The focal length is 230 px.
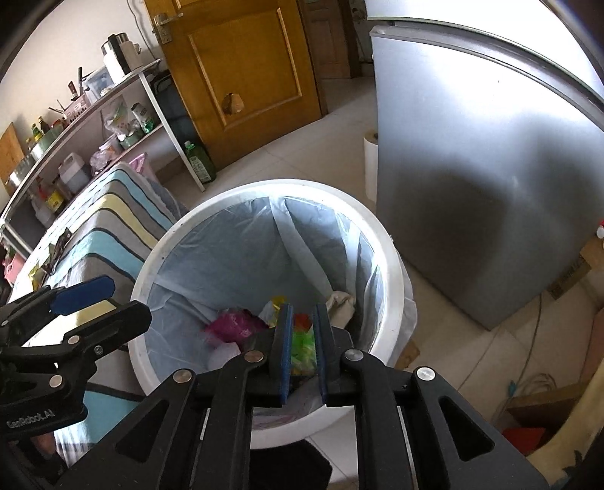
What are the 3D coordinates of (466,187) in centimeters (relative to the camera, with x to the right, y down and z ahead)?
(29.2, -11.6, 32.3)

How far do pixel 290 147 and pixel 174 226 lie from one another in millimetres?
1112

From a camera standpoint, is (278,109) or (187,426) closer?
(187,426)

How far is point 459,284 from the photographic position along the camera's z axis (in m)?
0.470

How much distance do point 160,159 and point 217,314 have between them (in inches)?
50.91

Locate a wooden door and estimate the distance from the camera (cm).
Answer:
(241, 68), 87.3 cm

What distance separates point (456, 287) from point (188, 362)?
0.584 meters

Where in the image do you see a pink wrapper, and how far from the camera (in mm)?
(234,323), 258 mm

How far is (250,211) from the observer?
25.6cm

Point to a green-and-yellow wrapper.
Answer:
(302, 345)

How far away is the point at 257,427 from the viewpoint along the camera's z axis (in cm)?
11.7

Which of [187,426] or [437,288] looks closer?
[187,426]

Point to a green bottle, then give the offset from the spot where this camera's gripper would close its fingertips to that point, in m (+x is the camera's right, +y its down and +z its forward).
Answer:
[199,161], offset (-0.505, -0.497, 0.897)

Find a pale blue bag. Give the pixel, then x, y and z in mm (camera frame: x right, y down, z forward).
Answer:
(234,245), at (-80, -10, 275)

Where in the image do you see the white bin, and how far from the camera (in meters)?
[392, 264], 0.152 meters

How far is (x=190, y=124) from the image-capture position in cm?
97.2

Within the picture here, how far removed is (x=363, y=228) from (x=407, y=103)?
12.36 inches

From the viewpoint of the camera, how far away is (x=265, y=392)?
64 mm

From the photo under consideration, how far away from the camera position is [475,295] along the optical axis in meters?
0.438

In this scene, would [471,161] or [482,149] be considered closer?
[482,149]

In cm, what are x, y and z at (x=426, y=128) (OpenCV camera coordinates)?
(22.1, -21.9, 32.1)

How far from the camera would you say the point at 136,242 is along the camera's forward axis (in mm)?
291

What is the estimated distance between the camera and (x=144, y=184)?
16.24 inches
